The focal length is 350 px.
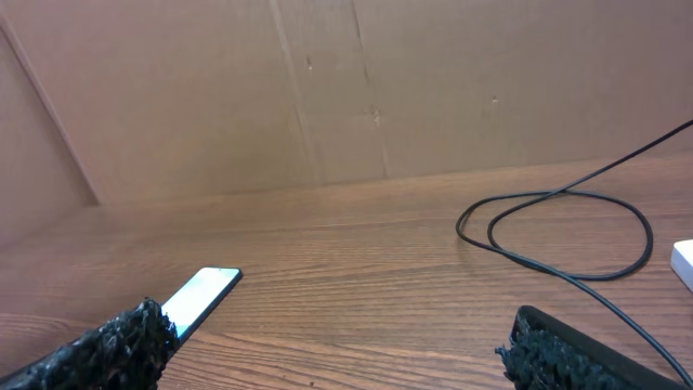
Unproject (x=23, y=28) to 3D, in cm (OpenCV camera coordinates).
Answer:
(-69.1, -35.6, 75.3)

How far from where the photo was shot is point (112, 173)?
2.885 feet

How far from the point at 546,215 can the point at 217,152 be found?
62.1 cm

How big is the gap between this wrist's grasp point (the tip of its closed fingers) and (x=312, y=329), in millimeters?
282

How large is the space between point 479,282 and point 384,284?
99mm

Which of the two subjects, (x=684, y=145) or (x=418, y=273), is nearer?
(x=418, y=273)

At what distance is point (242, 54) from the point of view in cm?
63.5

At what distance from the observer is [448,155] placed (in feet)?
1.982

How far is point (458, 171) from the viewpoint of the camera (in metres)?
0.610

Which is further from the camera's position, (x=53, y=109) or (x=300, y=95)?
(x=53, y=109)

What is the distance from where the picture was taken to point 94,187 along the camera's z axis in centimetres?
92.4

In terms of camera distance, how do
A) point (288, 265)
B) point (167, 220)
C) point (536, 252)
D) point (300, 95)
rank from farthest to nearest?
point (167, 220)
point (300, 95)
point (288, 265)
point (536, 252)

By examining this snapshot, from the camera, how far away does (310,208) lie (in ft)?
2.041

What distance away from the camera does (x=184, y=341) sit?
384 millimetres

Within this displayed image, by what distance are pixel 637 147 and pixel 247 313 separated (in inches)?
23.31

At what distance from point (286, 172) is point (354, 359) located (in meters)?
0.468

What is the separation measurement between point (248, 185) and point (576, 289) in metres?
0.620

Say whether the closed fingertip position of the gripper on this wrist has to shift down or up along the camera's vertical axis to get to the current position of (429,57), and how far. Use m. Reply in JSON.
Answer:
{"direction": "up", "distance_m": 0.246}

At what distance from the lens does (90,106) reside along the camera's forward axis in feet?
2.623

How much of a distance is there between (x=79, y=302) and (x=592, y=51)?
820 mm

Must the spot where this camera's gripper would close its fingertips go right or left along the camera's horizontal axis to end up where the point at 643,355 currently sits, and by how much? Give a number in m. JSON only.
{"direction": "right", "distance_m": 0.218}

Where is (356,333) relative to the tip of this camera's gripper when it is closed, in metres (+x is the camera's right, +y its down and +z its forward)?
(0.013, 0.099, 0.243)

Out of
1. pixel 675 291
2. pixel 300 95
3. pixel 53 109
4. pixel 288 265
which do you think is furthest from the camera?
pixel 53 109

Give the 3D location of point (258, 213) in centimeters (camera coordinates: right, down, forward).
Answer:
(-15.8, 3.8, 65.2)

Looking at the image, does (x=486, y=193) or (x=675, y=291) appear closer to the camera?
(x=675, y=291)

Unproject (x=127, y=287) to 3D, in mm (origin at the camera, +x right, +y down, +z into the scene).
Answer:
(-325, 141, 523)

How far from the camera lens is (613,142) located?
51.9cm
